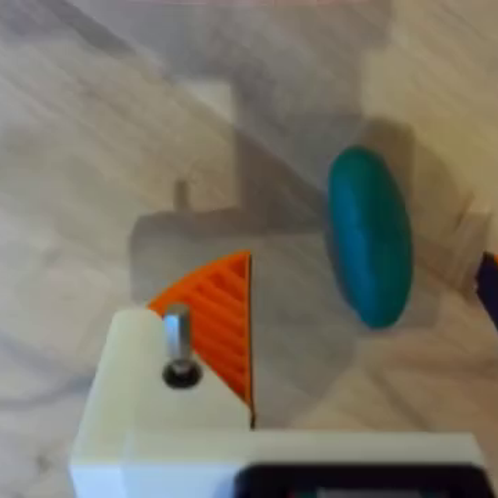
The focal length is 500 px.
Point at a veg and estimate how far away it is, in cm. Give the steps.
Position in the image: (370, 237)
Edge pixels: (362, 149), (381, 326)
Span in pixels = sqrt((381 - 362)^2 + (326 - 149)^2) = 178 px
Physical span: about 8.7 cm
Depth = focal length * physical span / span in pixels = 500 * 8.7 / 178 = 24.4 cm
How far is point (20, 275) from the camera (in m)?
0.238
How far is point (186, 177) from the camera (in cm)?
23.5
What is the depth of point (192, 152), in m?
0.232
